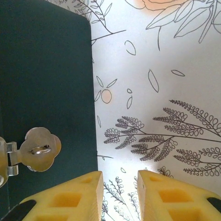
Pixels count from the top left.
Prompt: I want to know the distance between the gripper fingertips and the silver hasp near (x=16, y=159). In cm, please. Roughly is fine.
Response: The silver hasp near (x=16, y=159) is 5 centimetres away.

